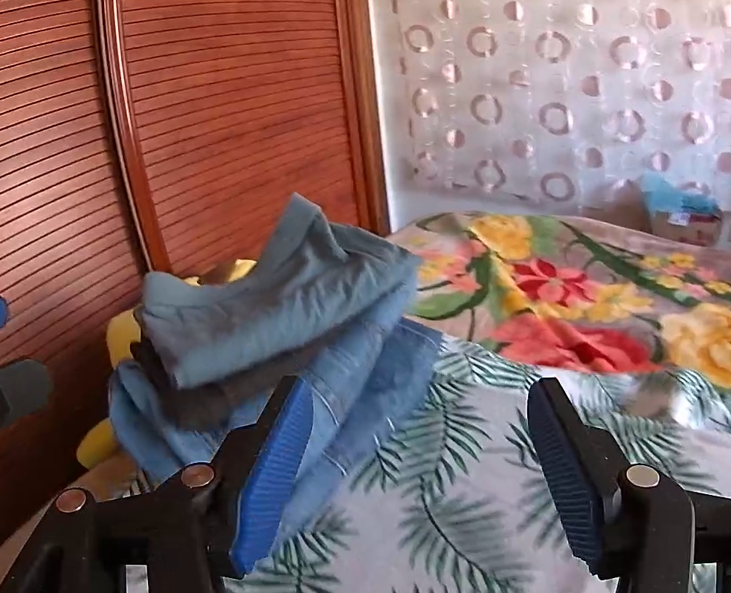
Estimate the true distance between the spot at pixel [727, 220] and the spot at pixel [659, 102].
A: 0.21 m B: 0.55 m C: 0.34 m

B

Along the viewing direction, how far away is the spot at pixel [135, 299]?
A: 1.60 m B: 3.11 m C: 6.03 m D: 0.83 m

D

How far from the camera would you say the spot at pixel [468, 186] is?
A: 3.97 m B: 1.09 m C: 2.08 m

C

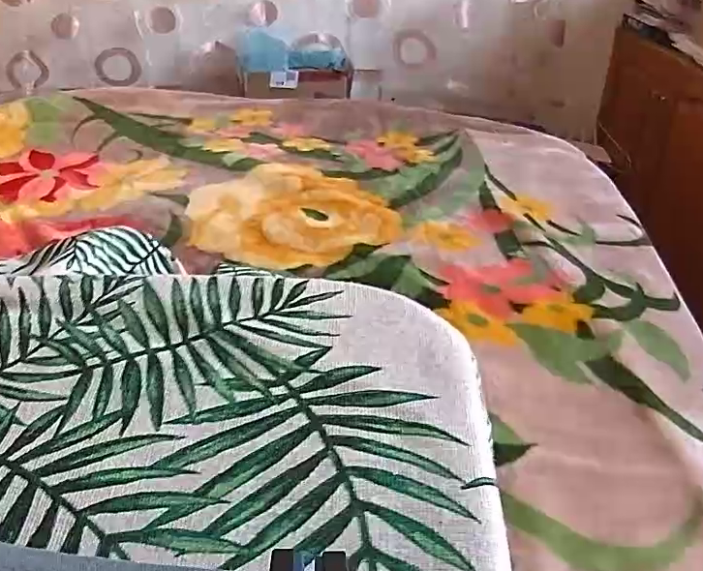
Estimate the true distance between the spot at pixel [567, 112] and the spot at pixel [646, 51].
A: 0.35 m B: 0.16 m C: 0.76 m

A

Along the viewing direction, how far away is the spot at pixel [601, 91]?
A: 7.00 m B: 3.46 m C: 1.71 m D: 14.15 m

C

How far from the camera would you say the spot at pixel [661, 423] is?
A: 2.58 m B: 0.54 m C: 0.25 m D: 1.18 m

B

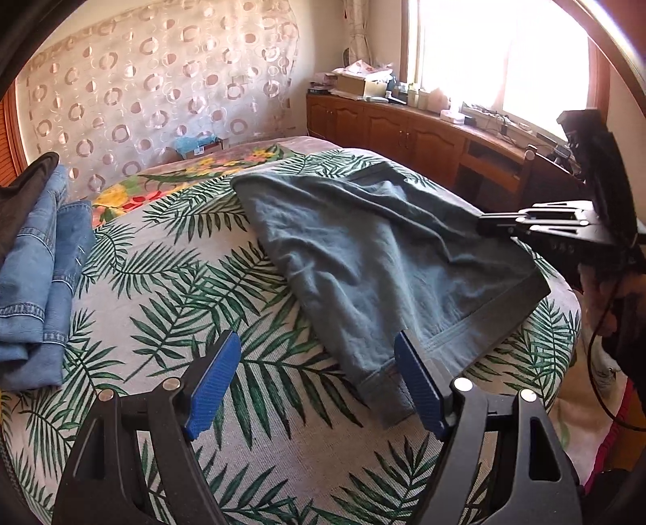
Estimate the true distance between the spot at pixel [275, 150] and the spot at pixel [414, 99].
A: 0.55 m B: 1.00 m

B

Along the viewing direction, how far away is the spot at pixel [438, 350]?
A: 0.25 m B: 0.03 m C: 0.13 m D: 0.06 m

C

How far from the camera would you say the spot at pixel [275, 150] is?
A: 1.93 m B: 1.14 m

B

